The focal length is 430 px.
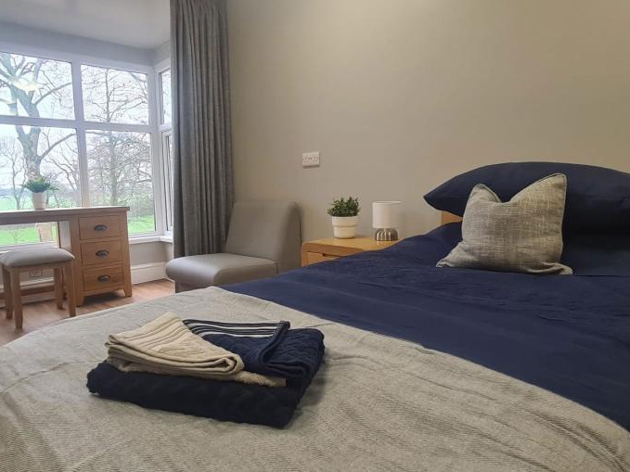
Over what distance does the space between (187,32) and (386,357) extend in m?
3.52

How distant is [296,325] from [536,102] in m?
1.72

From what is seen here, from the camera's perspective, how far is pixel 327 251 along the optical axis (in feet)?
8.47

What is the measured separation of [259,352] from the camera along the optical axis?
0.75 meters

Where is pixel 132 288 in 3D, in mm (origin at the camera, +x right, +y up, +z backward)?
(-1801, -521, -4269)

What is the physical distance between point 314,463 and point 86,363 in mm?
576

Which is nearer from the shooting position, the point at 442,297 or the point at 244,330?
the point at 244,330

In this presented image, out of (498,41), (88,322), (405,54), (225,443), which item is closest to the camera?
(225,443)

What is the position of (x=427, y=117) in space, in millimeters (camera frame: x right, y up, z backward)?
(651, 689, -2510)

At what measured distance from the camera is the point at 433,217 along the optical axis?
2.53m

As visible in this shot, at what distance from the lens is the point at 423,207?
8.47 ft

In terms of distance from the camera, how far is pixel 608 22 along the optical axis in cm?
184

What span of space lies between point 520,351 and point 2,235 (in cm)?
444

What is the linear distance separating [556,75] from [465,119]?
468 millimetres

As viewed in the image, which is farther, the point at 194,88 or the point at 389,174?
the point at 194,88

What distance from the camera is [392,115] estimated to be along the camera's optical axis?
8.83ft

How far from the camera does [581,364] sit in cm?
78

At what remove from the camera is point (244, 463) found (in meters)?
0.56

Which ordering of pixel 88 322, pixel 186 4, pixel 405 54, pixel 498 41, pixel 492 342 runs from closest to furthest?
pixel 492 342, pixel 88 322, pixel 498 41, pixel 405 54, pixel 186 4

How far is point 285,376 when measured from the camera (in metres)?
0.71

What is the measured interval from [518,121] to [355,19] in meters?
1.33

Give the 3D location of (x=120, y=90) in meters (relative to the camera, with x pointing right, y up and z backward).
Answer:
(-2.04, 1.53, -4.54)

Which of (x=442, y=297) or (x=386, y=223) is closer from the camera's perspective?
(x=442, y=297)
